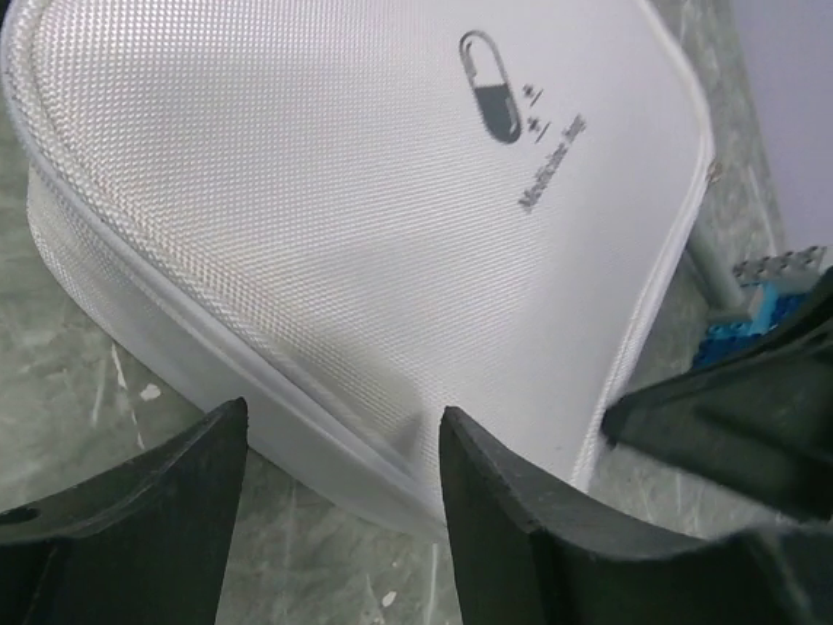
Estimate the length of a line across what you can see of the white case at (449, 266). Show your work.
Real size ≈ 24.8 cm
Edges: (50, 266), (674, 266)
Size in pixels = 674 - 50 = 624 px
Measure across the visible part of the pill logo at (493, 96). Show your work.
Real size ≈ 4.0 cm
Edges: (471, 31), (509, 142)
Size in pixels = sqrt((509 - 471)^2 + (142 - 31)^2) = 117 px
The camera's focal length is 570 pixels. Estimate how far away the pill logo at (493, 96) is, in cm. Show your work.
Depth = focal length * real size / size in pixels = 570 * 4.0 / 117 = 19.5 cm
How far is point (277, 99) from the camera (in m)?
0.151
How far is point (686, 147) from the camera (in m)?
0.267
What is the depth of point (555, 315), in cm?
20.1
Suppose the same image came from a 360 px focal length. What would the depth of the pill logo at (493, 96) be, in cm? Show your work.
Depth = focal length * real size / size in pixels = 360 * 4.0 / 117 = 12.3 cm
